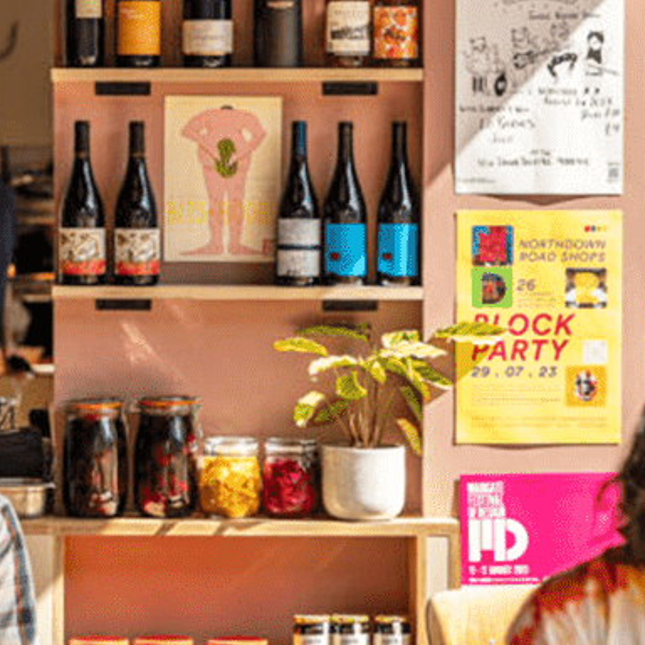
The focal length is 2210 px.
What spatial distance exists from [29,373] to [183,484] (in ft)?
12.6

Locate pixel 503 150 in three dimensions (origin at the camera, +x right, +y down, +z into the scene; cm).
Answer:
(40, -38, 487)

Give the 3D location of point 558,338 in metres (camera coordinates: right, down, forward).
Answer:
(0.52, 0.04, 4.91)

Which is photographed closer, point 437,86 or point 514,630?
point 514,630

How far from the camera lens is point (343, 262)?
4.83 metres

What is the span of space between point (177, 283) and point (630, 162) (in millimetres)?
1040

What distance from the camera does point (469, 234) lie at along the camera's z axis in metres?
4.88

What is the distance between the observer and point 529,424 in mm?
4908

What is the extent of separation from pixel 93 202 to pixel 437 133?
77 centimetres

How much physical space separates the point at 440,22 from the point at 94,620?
5.05 feet

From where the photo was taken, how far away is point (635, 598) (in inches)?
113

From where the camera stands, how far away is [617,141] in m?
4.90

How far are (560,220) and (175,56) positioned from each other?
93 centimetres

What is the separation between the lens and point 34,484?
4783 mm

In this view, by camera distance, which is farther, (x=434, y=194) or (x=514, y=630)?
(x=434, y=194)

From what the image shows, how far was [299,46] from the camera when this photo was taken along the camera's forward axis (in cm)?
487

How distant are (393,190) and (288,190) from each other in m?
0.23

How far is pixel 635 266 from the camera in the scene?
4921mm

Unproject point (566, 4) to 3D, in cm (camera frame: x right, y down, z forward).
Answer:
(54, -70, 488)

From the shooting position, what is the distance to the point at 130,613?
4.95 meters

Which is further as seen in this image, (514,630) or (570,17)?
(570,17)
